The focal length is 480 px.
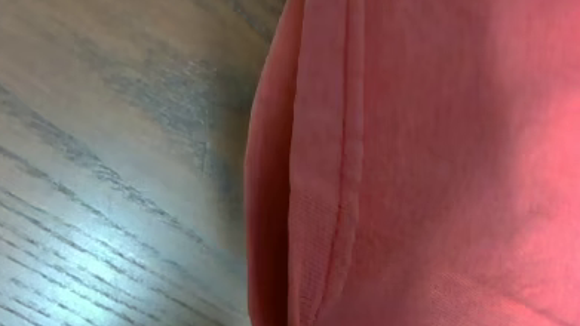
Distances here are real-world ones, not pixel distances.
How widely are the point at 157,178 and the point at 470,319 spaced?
153 millimetres

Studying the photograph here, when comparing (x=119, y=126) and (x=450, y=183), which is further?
(x=450, y=183)

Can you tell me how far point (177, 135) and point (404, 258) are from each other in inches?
4.34

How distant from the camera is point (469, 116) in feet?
0.686

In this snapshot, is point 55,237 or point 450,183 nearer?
point 55,237

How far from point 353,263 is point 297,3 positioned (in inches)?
4.31

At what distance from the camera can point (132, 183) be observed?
0.190 meters

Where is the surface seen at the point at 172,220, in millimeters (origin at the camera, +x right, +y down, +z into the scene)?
(-47, 23, 193)

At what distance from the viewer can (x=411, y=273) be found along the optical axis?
0.694 feet

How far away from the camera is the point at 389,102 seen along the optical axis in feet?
0.670

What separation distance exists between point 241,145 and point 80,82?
0.066 metres

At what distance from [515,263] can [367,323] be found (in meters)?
0.075

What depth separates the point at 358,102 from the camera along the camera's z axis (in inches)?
7.92

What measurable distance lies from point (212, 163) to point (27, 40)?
0.082 m

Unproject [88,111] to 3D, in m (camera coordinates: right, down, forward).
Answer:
(-0.077, -0.020, 0.186)

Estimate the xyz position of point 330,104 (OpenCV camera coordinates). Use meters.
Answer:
(0.016, -0.024, 0.197)

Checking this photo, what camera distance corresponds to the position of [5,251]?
185mm

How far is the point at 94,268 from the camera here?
190 mm

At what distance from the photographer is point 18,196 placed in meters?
0.184

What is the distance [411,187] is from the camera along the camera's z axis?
209 mm

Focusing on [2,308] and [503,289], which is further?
[503,289]
